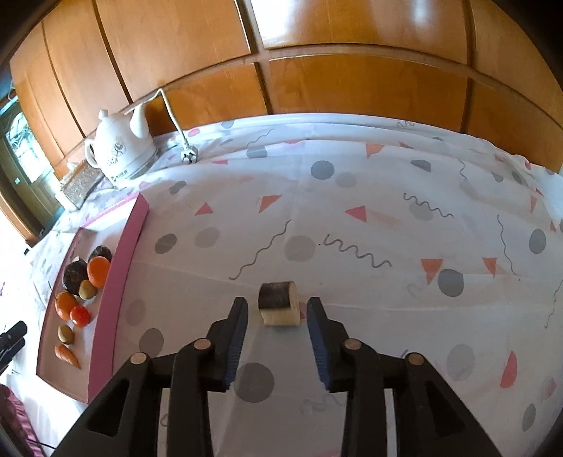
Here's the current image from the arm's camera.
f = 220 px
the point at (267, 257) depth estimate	0.20 m
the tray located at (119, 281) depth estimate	0.20 m
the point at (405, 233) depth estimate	0.19 m
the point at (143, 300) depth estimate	0.19 m
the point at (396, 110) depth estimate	0.29 m
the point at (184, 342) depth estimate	0.16 m
